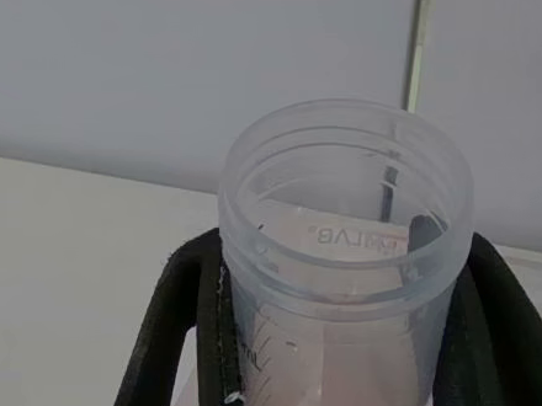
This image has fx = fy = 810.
Depth-wise, which is further back, the spot at [327, 78] or the orange pigment tube near [340, 326]? -> I'd go with the spot at [327, 78].
Range to the spot at [11, 126] (centimetres)? -> Its depth is about 32.1cm.
Need the farther of the spot at [137, 255] and the spot at [58, 386] from the camera. -> It would be the spot at [137, 255].
What is the depth value of the spot at [472, 132] (centimetres)? -> About 26.7cm.
